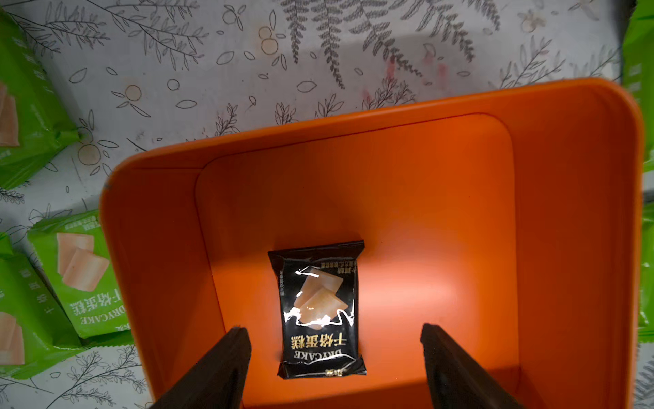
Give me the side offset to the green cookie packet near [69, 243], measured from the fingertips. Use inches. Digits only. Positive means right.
-5.6

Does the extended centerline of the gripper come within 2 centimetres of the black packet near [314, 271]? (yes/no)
Yes.

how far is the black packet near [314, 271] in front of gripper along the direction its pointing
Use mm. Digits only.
34

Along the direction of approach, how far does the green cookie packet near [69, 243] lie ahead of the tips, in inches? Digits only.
1.6

